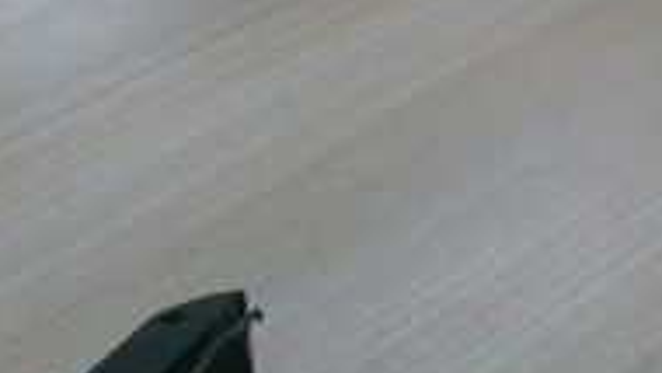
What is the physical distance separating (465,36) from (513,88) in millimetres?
16

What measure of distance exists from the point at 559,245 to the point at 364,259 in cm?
3.4

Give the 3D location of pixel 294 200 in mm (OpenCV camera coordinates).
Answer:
(-6, 3, 138)

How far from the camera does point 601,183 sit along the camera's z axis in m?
0.13

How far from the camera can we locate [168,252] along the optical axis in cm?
13.6

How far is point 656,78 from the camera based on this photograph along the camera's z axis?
0.14 metres

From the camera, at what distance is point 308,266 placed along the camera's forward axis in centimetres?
13.0

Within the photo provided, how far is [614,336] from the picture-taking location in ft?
0.38

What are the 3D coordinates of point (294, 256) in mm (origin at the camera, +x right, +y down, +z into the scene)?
(-6, 12, 132)

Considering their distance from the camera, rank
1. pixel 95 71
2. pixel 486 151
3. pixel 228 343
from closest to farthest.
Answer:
pixel 228 343 < pixel 486 151 < pixel 95 71

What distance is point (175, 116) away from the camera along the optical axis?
0.15 meters

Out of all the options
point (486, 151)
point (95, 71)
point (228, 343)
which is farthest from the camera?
point (95, 71)

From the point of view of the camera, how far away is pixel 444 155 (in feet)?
0.46

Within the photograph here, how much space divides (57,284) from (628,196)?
0.10m

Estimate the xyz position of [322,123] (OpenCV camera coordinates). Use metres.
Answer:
(-0.001, -0.011, 0.147)

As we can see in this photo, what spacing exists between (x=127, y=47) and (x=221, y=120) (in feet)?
0.09

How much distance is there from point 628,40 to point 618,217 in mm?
42

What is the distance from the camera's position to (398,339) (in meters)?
0.12

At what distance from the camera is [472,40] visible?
0.502 feet

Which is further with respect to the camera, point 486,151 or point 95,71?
point 95,71

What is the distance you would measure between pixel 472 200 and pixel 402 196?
0.01 metres

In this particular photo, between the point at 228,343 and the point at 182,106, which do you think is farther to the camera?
the point at 182,106
